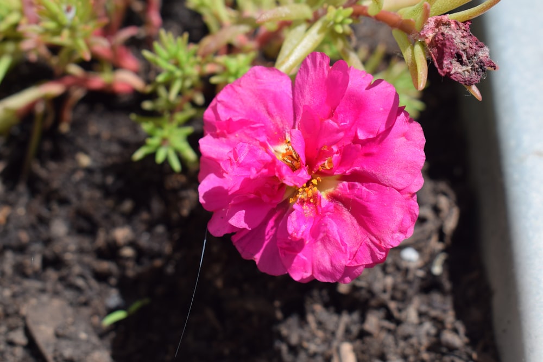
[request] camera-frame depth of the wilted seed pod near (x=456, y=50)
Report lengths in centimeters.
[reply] 14.6 centimeters
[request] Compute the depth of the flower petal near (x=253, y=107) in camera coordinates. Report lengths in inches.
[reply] 6.2 inches
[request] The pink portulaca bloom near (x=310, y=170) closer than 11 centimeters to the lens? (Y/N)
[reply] N
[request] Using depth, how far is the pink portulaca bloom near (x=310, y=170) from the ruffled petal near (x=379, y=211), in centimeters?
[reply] 1.8 centimeters
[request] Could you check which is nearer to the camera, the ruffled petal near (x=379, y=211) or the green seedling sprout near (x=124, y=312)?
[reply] The ruffled petal
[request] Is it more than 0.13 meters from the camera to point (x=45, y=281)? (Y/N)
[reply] Y
